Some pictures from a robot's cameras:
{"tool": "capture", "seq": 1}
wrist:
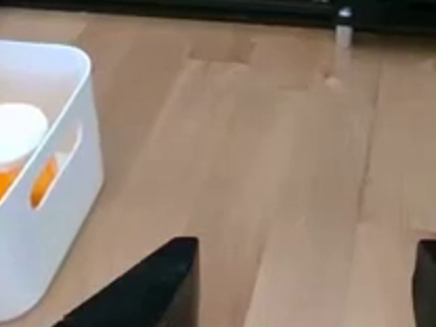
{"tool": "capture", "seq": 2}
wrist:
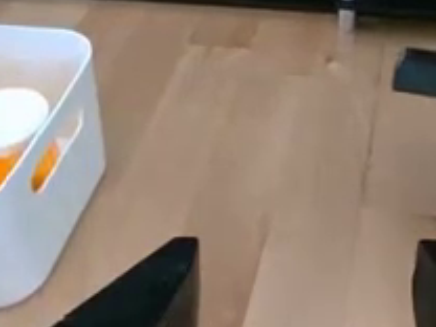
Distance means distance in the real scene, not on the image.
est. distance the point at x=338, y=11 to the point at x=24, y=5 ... 0.26 m
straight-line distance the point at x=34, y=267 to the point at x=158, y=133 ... 0.13 m
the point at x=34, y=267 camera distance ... 0.34 m
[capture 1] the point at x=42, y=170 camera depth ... 0.34 m
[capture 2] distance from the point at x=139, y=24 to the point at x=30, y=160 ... 0.23 m
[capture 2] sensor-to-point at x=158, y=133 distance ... 0.43 m
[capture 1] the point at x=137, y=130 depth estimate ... 0.45 m
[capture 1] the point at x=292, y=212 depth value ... 0.38 m
